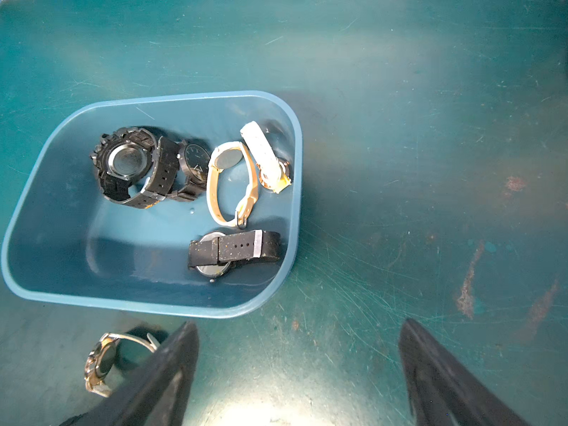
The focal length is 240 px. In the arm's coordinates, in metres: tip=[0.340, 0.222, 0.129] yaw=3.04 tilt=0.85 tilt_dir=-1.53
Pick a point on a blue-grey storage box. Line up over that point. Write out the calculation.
Blue-grey storage box: at (297, 165)
Going straight down, the gripper lands at: (314, 324)
Gap right in the image ≈ -0.006 m
Gap up in the image ≈ 0.104 m
Image right, in the arm's axes = (cos(yaw), sin(yaw)) = (cos(3.04), sin(3.04)) = (-0.995, 0.101)
Image up, in the arm's axes = (-sin(yaw), cos(yaw)) = (-0.101, -0.995)
Move = gap right × image right + gap up × image up = -0.006 × (-0.995, 0.101) + 0.104 × (-0.101, -0.995) = (-0.005, -0.104) m
New position = tip + move = (0.340, 0.222) + (-0.005, -0.104) = (0.335, 0.118) m
Distance to move = √((-0.005)² + (-0.104)²) = 0.104 m
Lined up already (within 0.02 m)? 0.104 ≥ 0.02, so no
